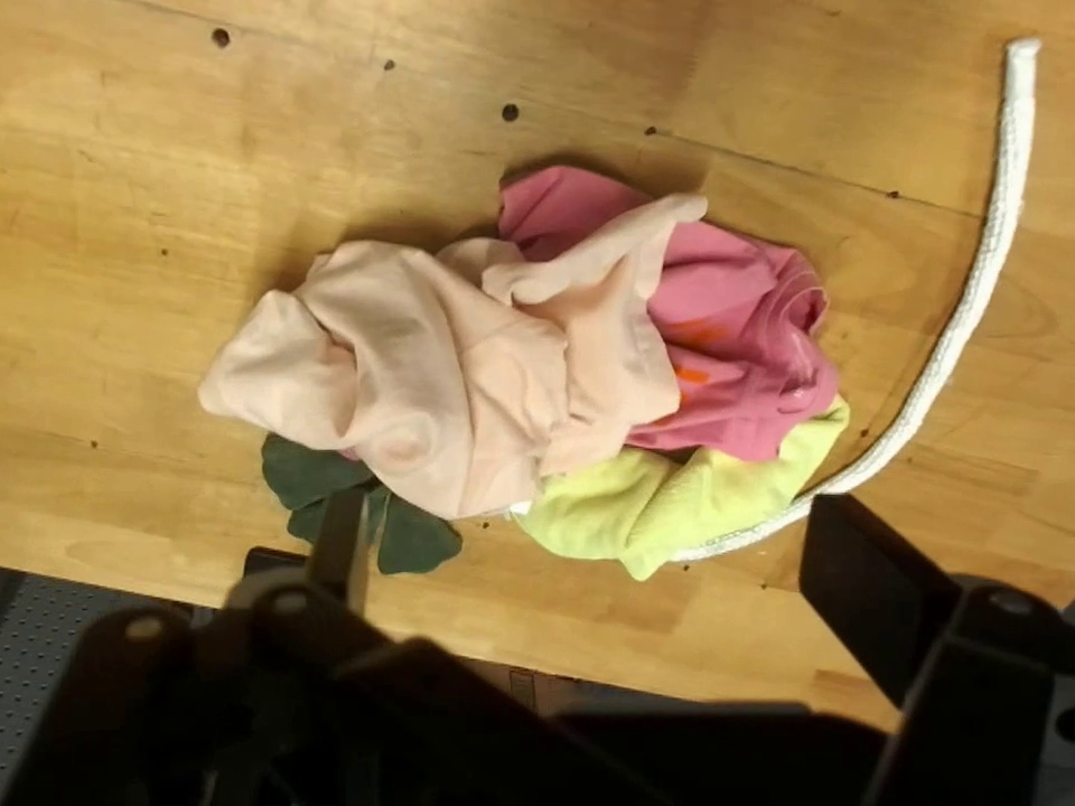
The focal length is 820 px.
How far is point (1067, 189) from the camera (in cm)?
45.2
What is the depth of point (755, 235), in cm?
47.6
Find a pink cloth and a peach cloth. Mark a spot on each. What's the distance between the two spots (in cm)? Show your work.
Pink cloth: pixel (736, 303), depth ≈ 47.0 cm
Peach cloth: pixel (467, 362), depth ≈ 44.0 cm
Offset in the image plane ≈ 15.9 cm
Depth offset = 47.0 - 44.0 = 3.0 cm
Straight-line distance = √(offset in the image plane² + depth offset²) = √(15.9² + 3.0²) = 16.2 cm
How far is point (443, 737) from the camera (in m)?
0.082
